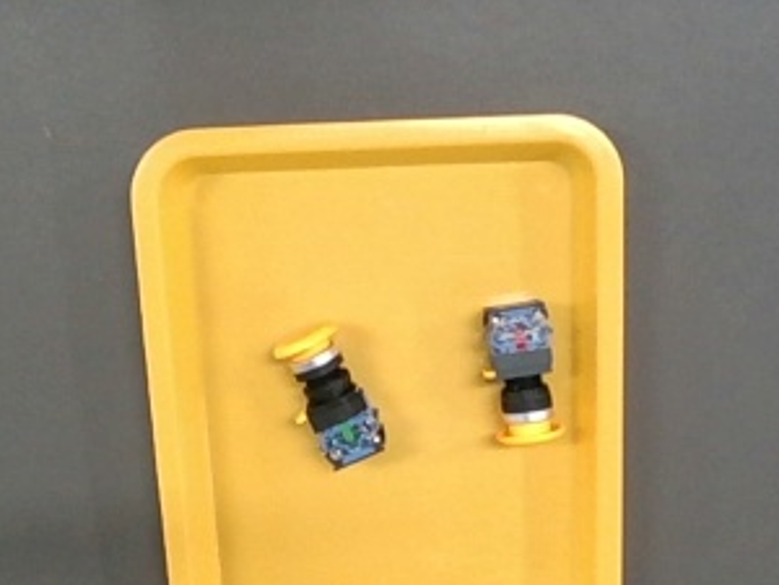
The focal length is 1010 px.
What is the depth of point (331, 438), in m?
0.566
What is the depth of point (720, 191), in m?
0.567
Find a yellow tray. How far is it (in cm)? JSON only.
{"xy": [450, 565], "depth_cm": 61.5}
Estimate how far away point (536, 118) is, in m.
0.534
